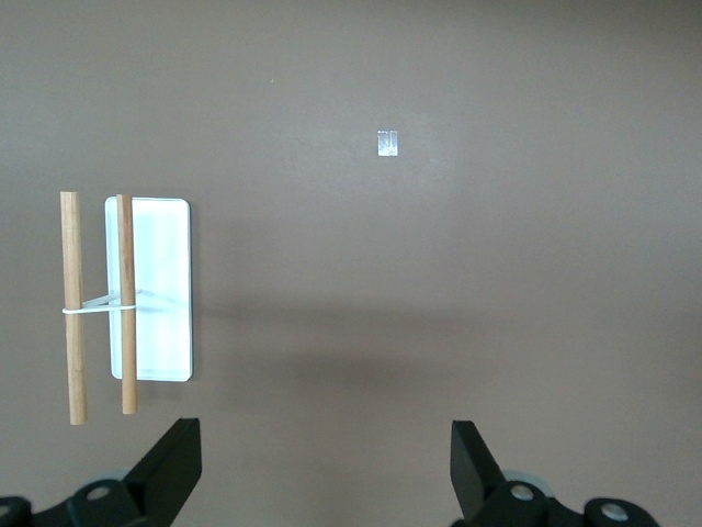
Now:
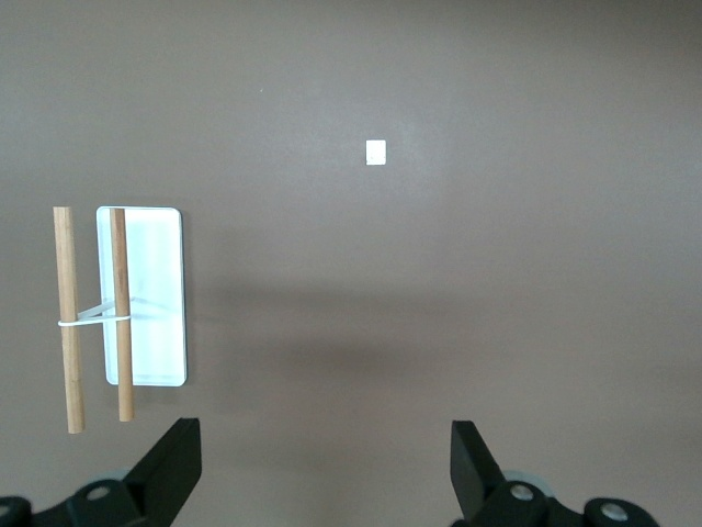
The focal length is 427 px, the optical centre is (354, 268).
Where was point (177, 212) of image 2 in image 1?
[185, 203]
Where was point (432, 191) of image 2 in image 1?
[445, 183]
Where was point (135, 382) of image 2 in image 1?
[139, 376]
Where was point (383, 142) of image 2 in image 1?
[395, 133]
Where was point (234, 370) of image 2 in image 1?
[240, 366]
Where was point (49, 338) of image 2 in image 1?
[54, 329]
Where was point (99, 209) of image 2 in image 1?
[107, 200]
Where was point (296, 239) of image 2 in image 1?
[306, 232]
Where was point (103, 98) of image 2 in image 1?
[114, 89]
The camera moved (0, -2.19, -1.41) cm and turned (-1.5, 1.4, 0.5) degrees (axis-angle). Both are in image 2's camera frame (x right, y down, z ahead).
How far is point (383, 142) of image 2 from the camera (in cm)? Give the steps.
In image 1: (395, 133)
Lens distortion: small
Corrected for the turn = (395, 133) rotated by (1.5, -1.4, -0.5) degrees = (384, 121)
Parallax in y = 121 − 142 = -21 px
Pixels from centre = 121 − 268 = -147 px
Depth = (focal length × move down − pixels from centre × move ahead) ÷ parallax = (427 × (-2.19) − (-147) × (-1.41)) ÷ (-21) = (-935.13 − 207.27) ÷ (-21) = -1142.4 ÷ (-21) = 54.4 cm
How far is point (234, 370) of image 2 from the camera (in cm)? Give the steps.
In image 1: (240, 366)
Lens distortion: small
Corrected for the turn = (240, 366) rotated by (1.5, -1.4, -0.5) degrees = (230, 356)
Parallax in y = 356 − 370 = -14 px
Pixels from centre = 356 − 268 = 88 px
Depth = (focal length × move down − pixels from centre × move ahead) ÷ parallax = (427 × (-2.19) − 88 × (-1.41)) ÷ (-14) = (-935.13 − (-124.08)) ÷ (-14) = -811.05 ÷ (-14) = 57.9 cm
